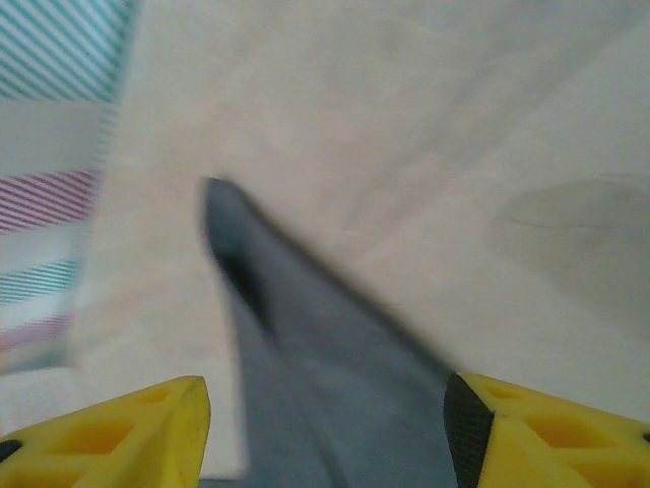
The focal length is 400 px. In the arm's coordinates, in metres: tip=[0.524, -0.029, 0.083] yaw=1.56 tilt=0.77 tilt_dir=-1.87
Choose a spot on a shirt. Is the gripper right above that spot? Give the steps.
Shirt: at (305, 355)
Where the gripper would land: (452, 310)
Offset right in the image ≈ -0.075 m
Offset up in the image ≈ -0.047 m
Image right, in the arm's axes = (cos(yaw), sin(yaw)) = (cos(1.56), sin(1.56)) = (0.011, 1.000)
Image up, in the arm's axes = (-sin(yaw), cos(yaw)) = (-1.000, 0.011)
Move = offset right × image right + offset up × image up = -0.075 × (0.011, 1.000) + (-0.047) × (-1.000, 0.011) = (0.046, -0.076) m
New position = tip + move = (0.524, -0.029) + (0.046, -0.076) = (0.570, -0.105) m
Length of the move = √(0.046² + (-0.076)²) = 0.089 m
Lined up (within 0.02 m)? 0.089 ≥ 0.02, so no
